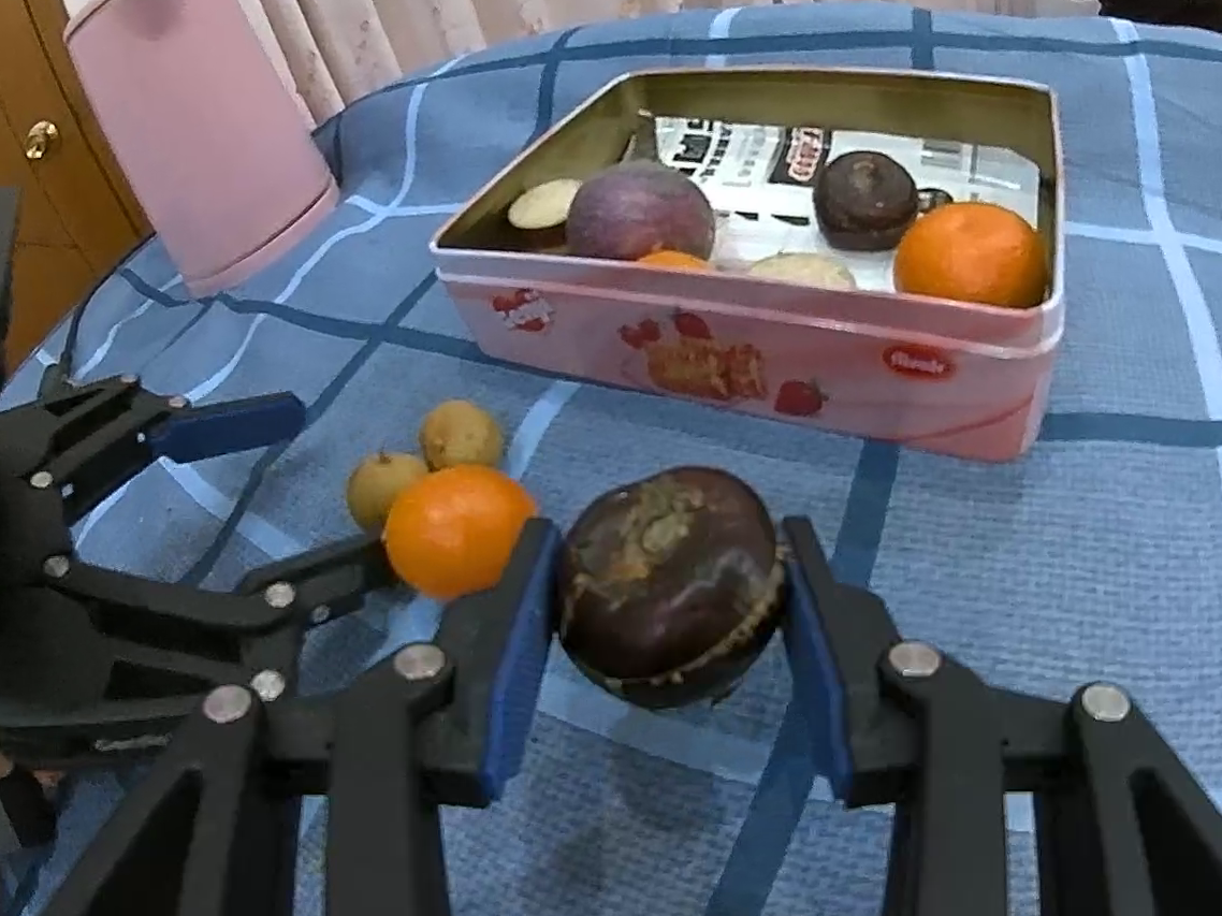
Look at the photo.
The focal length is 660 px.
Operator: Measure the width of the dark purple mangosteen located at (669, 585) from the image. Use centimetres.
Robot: Approx. 3.7 centimetres
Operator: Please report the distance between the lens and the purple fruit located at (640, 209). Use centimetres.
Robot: Approx. 20.8 centimetres
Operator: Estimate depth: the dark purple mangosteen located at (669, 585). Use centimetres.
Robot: Approx. 9.5 centimetres
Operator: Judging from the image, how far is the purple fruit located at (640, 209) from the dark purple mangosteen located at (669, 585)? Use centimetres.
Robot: Approx. 14.1 centimetres
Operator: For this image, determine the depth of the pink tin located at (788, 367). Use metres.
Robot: Approx. 0.171 metres
